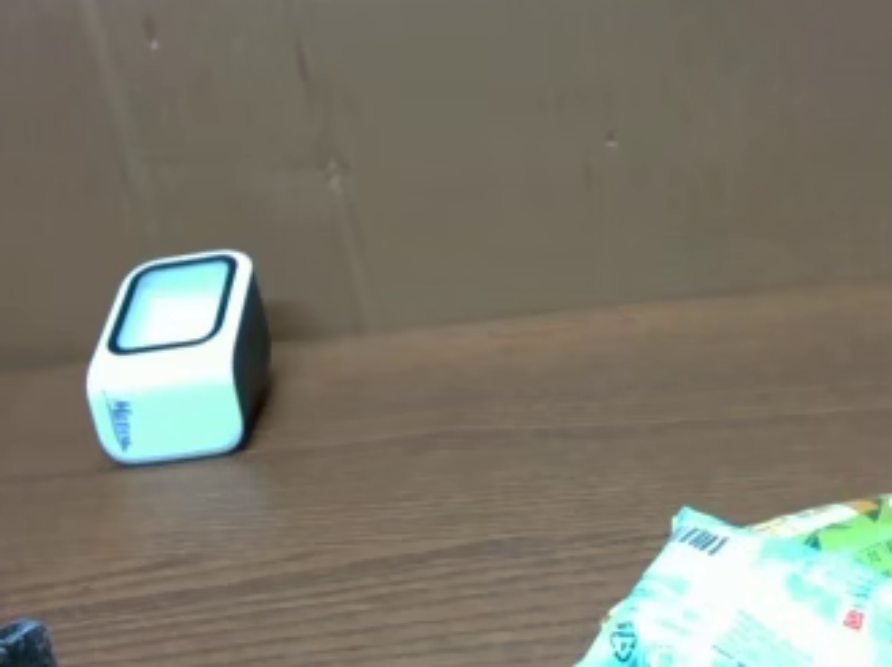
Moving the teal pouch over to the scanner requires a horizontal shift in the frame to the left.
Vertical direction in the photo, the teal pouch to the scanner: up.
Compared with the teal pouch, the scanner is, in distance from the camera, farther.
